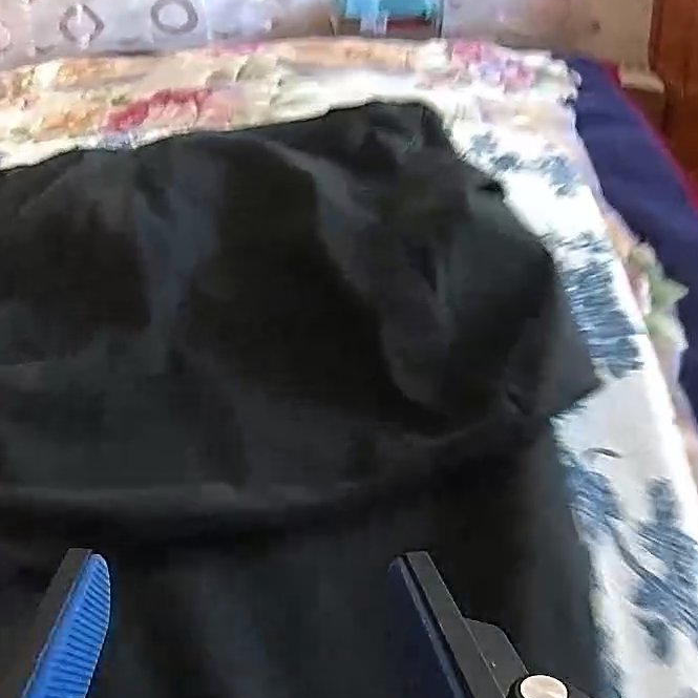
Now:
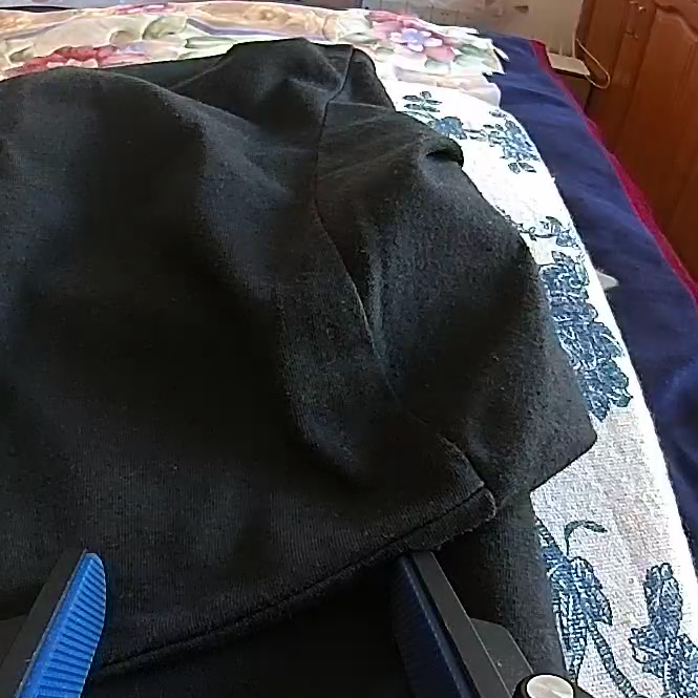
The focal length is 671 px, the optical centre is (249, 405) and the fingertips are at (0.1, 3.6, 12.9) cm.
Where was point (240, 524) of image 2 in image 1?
[355, 446]
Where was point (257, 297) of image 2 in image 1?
[362, 294]
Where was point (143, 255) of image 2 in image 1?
[275, 267]
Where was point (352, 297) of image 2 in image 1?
[425, 292]
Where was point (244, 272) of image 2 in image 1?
[351, 277]
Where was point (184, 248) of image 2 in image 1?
[306, 261]
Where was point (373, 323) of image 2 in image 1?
[439, 309]
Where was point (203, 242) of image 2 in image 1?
[321, 258]
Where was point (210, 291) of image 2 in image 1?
[328, 290]
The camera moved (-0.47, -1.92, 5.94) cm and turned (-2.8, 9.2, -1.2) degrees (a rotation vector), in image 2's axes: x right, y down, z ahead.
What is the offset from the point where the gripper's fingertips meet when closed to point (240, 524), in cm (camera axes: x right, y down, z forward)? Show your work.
In image 1: (355, 446)
Lens distortion: small
Corrected for the turn = (355, 446) rotated by (2.8, -9.2, 1.2) degrees = (246, 414)
Disparity in y = 414 − 524 = -110 px
Pixels from centre = 414 − 405 = 9 px
Depth = (focal length × move down − pixels from centre × move ahead) / disparity = (671 × (-1.92) − 9 × 5.94) / (-110) = (-1288.32 − 53.46) / (-110) = -1341.78 / (-110) = 12.2 cm
Right of the camera = (x − centre x) × depth / focal length = (240 − 249) × 12.2 / 671 = -0.2 cm
Down from the camera = (y − centre y) × depth / focal length = (524 − 405) × 12.2 / 671 = 2.2 cm
Offset = (right, down, depth) − fingertips = (-0.2, 2.2, 12.2) − (0.1, 3.6, 12.9) = (-0.3, -1.4, -0.7) cm
If I closed now, would that point be between the fingertips? maybe
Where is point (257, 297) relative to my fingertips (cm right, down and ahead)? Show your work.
In image 1: (362, 294)
Lens distortion: small
Corrected for the turn = (362, 294) rotated by (2.8, -9.2, 1.2) degrees = (256, 263)
Disparity in y = 263 − 297 = -34 px
Pixels from centre = 263 − 405 = -142 px
Depth = (focal length × move down − pixels from centre × move ahead) / disparity = (671 × (-1.92) − (-142) × 5.94) / (-34) = (-1288.32 − (-843.48)) / (-34) = -444.84 / (-34) = 13.1 cm
Right of the camera = (x − centre x) × depth / focal length = (257 − 249) × 13.1 / 671 = 0.2 cm
Down from the camera = (y − centre y) × depth / focal length = (297 − 405) × 13.1 / 671 = -2.1 cm
Offset = (right, down, depth) − fingertips = (0.2, -2.1, 13.1) − (0.1, 3.6, 12.9) = (0.1, -5.7, 0.2) cm
If I closed now, would that point be between the fingertips? no
